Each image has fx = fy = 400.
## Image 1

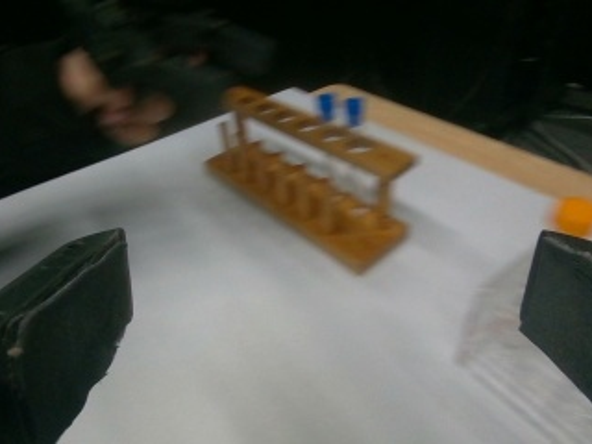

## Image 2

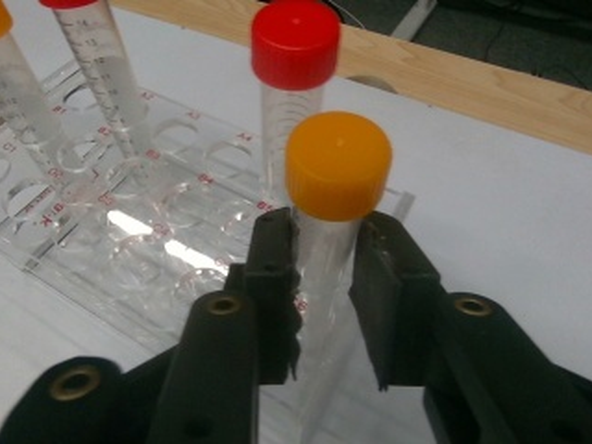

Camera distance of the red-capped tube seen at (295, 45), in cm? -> 8.6
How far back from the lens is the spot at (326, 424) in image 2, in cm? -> 15.7
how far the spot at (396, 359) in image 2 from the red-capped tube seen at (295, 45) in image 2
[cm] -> 6.8
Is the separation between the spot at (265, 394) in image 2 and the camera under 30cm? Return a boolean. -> true
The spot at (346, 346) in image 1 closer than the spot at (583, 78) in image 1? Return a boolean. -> true
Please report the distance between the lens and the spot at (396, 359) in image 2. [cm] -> 7.9
